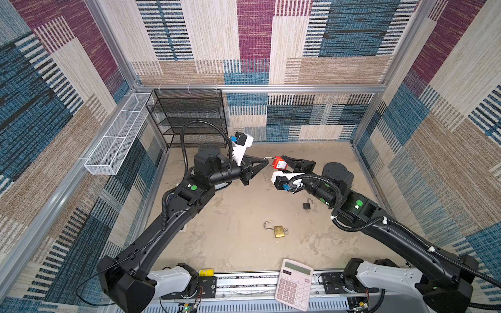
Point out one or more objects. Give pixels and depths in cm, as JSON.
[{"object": "small black padlock", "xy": [304, 206], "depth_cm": 95.5}, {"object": "black wire mesh shelf", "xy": [171, 108], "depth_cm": 106.2}]
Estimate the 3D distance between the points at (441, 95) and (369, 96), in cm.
38.3
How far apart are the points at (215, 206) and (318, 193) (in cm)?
57.1
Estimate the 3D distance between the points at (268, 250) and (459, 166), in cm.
72.4
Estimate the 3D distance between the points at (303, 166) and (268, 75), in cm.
58.3
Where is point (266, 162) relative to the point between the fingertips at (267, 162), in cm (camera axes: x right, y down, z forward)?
-0.3, 0.0, -0.6
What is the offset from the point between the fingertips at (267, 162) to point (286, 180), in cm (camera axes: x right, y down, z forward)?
5.6, 5.7, -3.4
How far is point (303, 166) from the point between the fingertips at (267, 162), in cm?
12.6
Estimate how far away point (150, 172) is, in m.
1.104
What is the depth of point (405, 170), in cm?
87.3
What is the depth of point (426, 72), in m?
0.757
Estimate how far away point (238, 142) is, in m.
0.551
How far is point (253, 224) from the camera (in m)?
0.903
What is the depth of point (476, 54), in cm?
58.6
